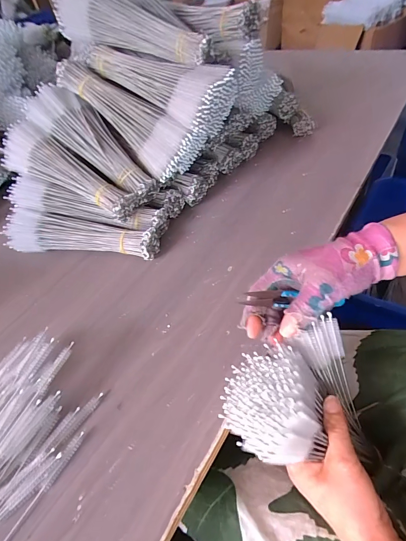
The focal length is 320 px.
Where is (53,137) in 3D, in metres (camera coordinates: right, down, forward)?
(-0.236, -0.210, 0.498)

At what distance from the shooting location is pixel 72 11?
0.478 m

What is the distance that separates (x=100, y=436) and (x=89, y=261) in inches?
10.05

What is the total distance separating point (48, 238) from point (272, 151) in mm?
434

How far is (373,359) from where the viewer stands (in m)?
0.386

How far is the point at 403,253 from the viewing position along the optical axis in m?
0.288

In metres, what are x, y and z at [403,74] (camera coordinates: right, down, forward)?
(0.527, -0.516, 0.822)

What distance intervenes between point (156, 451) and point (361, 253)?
0.264 m

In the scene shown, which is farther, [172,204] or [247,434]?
[172,204]

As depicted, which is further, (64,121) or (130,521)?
(64,121)

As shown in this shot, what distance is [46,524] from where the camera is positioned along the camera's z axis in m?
0.272

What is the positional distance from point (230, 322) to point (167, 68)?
386 mm

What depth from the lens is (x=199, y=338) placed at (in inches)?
14.63

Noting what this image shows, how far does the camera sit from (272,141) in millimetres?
632

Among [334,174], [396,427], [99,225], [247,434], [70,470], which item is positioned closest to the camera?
[247,434]

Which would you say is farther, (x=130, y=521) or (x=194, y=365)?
(x=194, y=365)

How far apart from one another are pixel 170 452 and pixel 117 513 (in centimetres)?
6.3

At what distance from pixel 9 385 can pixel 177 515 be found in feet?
0.674

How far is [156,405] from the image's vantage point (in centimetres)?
32.7

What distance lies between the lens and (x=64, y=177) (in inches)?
18.95

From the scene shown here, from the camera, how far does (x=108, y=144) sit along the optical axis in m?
0.493

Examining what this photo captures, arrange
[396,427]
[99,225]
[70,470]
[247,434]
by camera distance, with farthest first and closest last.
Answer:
[99,225], [396,427], [70,470], [247,434]

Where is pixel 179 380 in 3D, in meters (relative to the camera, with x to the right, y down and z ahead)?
(-0.026, 0.119, 0.340)
